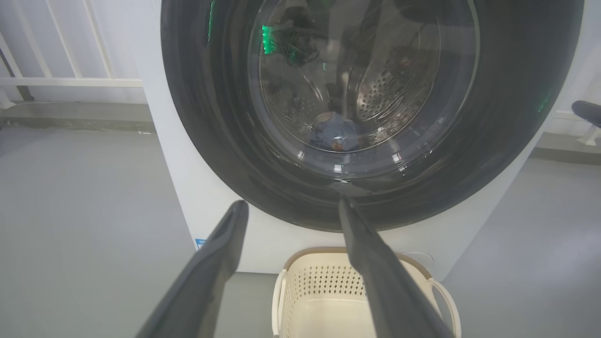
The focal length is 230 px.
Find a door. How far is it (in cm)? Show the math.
Pixel: (197, 141)
Edges: (179, 116), (545, 116)
Apparent size = 545 - 179 = 366 px
Actual size ≈ 45.6 cm
Distance from the camera = focal length * actual size / apparent size = 230 * 45.6 / 366 = 28.7 cm
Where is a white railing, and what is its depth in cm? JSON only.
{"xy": [71, 81], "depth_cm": 111.4}
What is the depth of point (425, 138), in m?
0.338
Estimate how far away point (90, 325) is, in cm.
41.6
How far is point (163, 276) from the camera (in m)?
0.514
